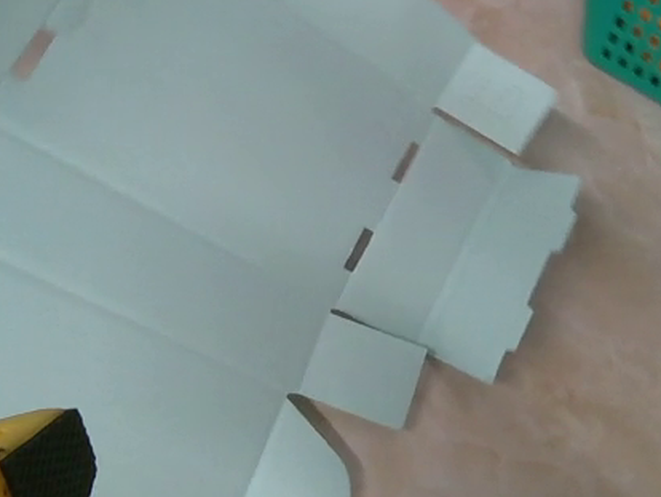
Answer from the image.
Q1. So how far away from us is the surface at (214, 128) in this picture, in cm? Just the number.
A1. 24.6

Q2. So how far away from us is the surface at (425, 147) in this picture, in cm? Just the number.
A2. 28.4

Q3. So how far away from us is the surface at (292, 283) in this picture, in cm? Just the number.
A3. 26.3

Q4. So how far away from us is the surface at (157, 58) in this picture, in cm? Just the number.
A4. 23.5

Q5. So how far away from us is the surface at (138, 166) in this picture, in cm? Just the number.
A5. 23.6

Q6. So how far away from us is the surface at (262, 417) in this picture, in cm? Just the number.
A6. 25.5

